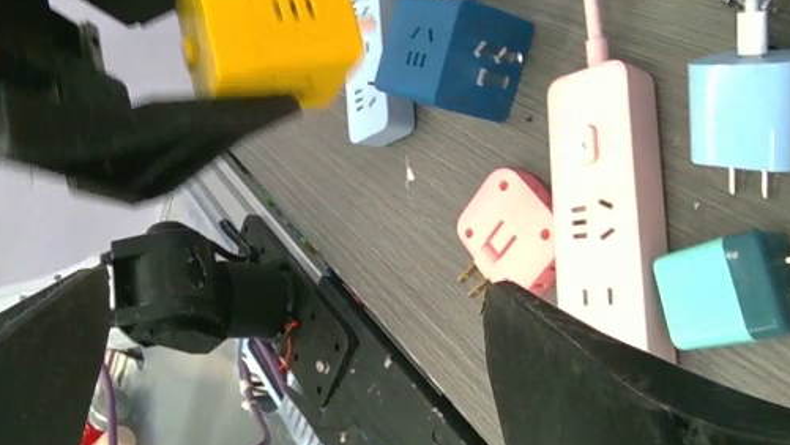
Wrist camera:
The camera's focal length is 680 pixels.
In actual dimensions, is the teal plug at column 734, row 292 or the blue cube at column 454, row 43 shorter in length?
the teal plug

Along the camera's axes, how far is it from the pink plug at column 506, row 221 to the blue charger at column 757, row 92 in each of left/right, up/down and forward/back?
right 59 mm / up 50 mm / back 121 mm

Relative to the blue charger, is the blue cube at column 454, row 43 on the left or the right in the image?
left

In terms of the image's left and right, which way does the pink plug at column 506, row 221 go to reach the teal plug at column 734, row 292?
right

Starting at the blue charger in the picture, would you move down or up to reach the teal plug at column 734, row 292?
down

